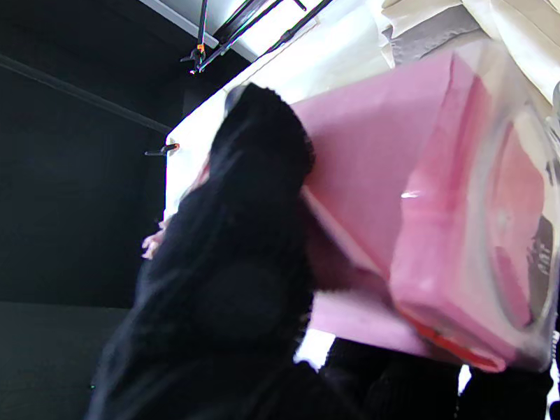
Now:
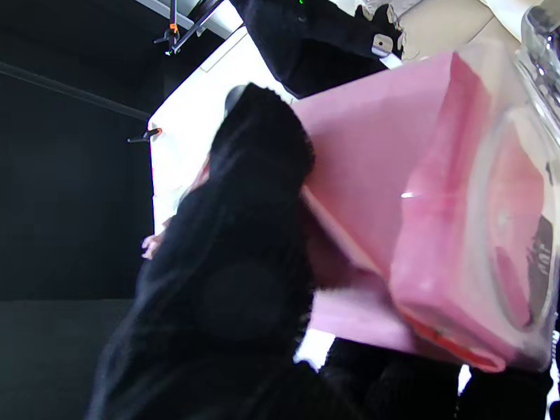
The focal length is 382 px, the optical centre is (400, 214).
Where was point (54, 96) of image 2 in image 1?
[77, 102]
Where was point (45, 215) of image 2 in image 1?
[54, 218]
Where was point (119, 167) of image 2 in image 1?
[132, 175]
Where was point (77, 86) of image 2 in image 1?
[100, 95]
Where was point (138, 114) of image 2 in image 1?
[157, 127]
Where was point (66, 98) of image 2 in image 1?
[88, 106]
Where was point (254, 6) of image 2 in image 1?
moved
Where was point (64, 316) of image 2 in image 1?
[61, 321]
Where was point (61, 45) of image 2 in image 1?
[89, 55]
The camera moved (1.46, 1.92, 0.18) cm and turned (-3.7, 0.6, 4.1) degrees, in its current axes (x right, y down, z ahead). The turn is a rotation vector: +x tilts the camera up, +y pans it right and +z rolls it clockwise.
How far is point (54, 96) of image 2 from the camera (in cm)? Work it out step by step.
Same point in image 1: (77, 102)
Lens distortion: small
Corrected for the turn = (77, 102) rotated by (3.7, -0.6, -4.1) degrees = (55, 98)
Shift in y = 98 - 96 = 2 px, too small to triangulate
Depth by eye ≈ 232.7 cm
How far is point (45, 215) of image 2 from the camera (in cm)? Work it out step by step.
Same point in image 1: (54, 218)
Lens distortion: small
Corrected for the turn = (54, 218) rotated by (3.7, -0.6, -4.1) degrees = (47, 218)
Shift in y = 218 - 215 = 3 px, too small to triangulate
Depth by eye ≈ 205.5 cm
